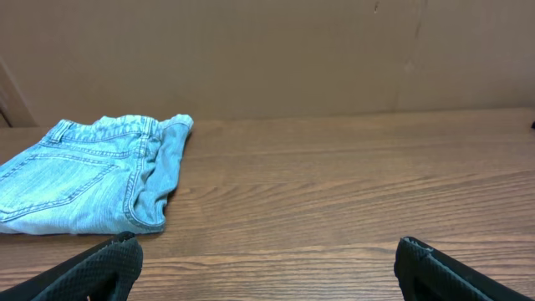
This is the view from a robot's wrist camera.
[request] Tell the distance of the fingers tips to the denim.
1) 76 cm
2) 35 cm
[reply] 2
